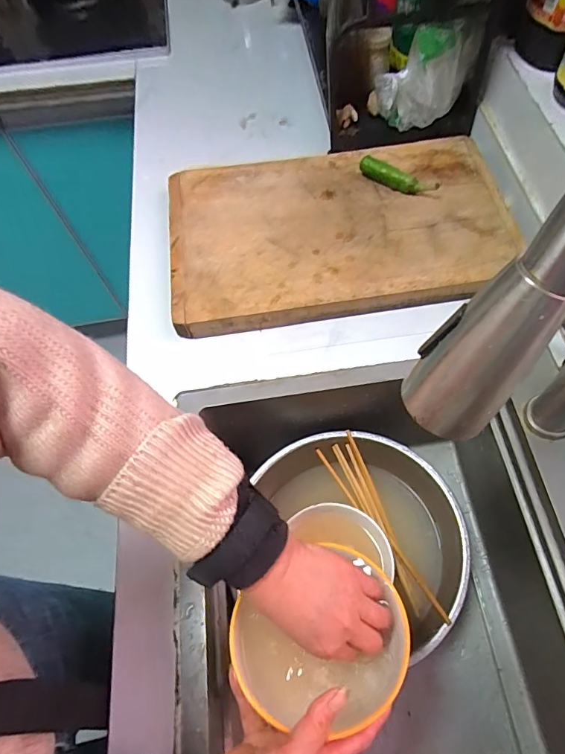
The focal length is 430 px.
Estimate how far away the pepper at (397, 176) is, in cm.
59.3
